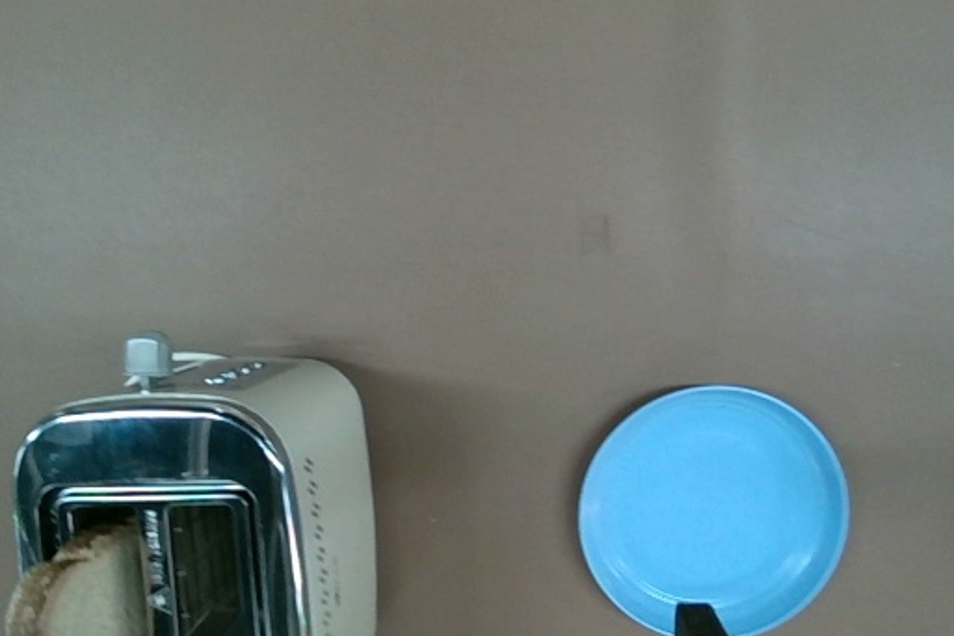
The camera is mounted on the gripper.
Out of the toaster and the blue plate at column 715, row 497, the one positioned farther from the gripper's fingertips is the blue plate.
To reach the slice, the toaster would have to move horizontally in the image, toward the left.
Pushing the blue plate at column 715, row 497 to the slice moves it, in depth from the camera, closer
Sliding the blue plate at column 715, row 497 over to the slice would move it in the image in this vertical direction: down.
